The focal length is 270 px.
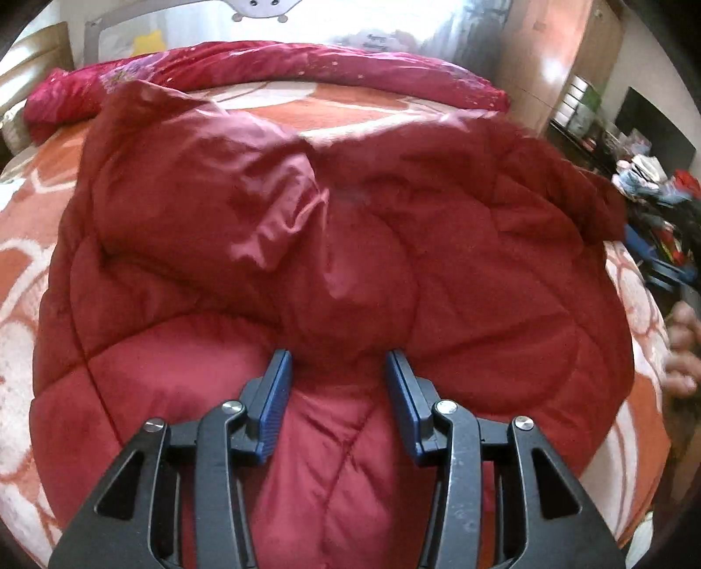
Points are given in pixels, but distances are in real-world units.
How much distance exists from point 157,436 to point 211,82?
809 mm

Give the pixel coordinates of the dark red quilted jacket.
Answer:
[351,245]

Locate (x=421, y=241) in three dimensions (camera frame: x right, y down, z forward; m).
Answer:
(0.044, -0.024, 0.136)

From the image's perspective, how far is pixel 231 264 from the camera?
4.42 inches

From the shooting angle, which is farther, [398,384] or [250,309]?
[250,309]

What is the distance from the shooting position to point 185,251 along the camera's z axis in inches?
4.26

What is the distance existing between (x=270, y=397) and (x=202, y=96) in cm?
72.6

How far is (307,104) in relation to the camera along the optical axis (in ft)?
1.58

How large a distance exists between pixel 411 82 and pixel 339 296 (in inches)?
34.31

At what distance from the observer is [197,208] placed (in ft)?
0.35

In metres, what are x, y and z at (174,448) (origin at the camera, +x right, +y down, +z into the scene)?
(-0.050, 0.050, 0.060)

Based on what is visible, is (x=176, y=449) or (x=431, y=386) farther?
(x=431, y=386)

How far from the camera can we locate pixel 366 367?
0.384ft

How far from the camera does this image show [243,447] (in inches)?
2.59

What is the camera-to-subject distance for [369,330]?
0.12m

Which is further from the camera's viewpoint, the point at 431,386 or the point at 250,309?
the point at 250,309

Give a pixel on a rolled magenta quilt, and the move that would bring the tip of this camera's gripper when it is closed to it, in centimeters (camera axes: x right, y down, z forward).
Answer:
[272, 66], offset (-18.0, -64.3, 41.4)

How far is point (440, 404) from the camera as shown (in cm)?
7.8

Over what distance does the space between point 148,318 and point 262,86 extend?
2.269 feet
